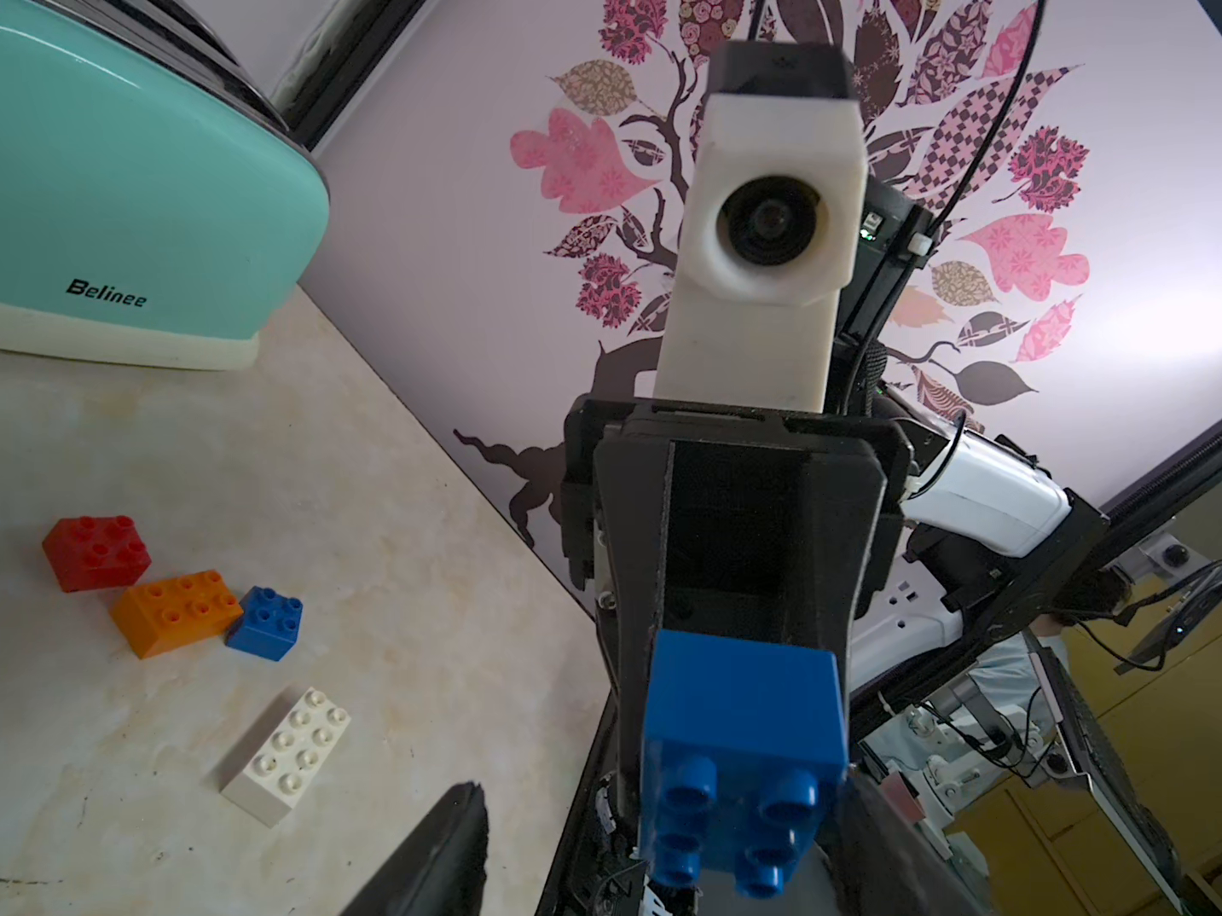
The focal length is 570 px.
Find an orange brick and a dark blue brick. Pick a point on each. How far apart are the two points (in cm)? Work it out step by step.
Orange brick: pixel (174, 612), depth ≈ 30.7 cm
Dark blue brick: pixel (265, 630), depth ≈ 34.5 cm
Gap across the image ≈ 2.9 cm
Depth gap = 34.5 - 30.7 = 3.8 cm
Total distance = sqrt(gap across the image^2 + depth gap^2) = sqrt(2.9^2 + 3.8^2) = 4.8 cm
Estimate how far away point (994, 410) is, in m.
0.723
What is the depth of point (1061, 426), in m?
0.713
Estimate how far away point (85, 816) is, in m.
0.245
